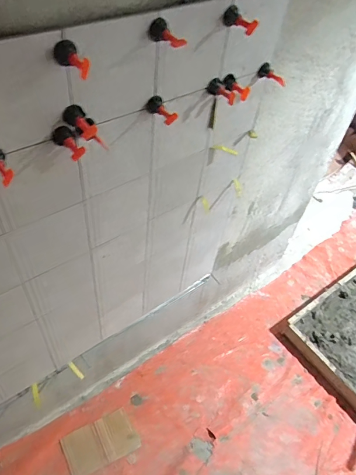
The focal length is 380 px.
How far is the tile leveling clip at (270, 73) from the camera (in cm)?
77.2
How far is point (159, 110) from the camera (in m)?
0.629
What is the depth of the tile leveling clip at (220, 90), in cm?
71.6
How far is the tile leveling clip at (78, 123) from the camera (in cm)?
56.4
